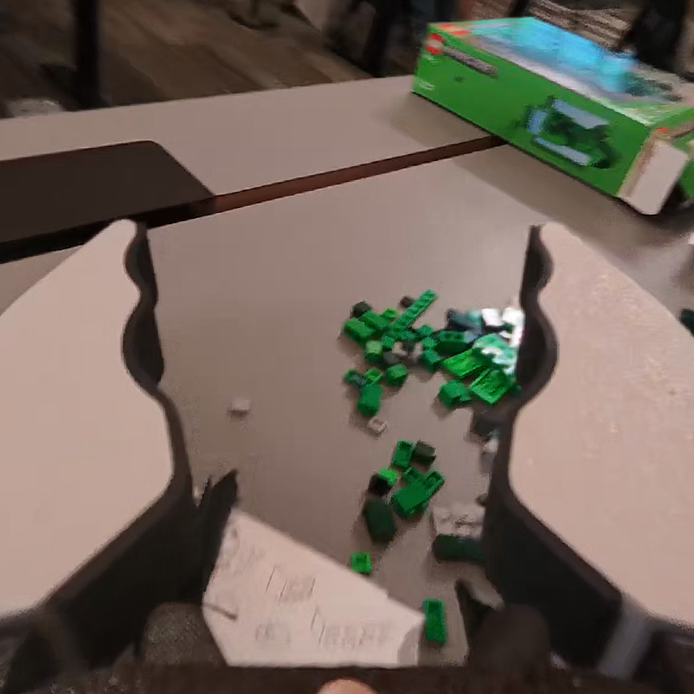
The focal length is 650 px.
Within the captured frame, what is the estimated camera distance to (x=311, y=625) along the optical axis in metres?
0.242

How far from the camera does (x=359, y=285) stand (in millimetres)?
434

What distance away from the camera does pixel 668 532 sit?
71mm

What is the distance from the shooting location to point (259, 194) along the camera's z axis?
501 mm

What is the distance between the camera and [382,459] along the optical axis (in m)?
0.332

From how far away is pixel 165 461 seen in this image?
7.7cm

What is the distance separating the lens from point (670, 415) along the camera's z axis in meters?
0.084

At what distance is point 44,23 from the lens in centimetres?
244.1

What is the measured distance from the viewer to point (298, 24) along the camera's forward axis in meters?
3.083
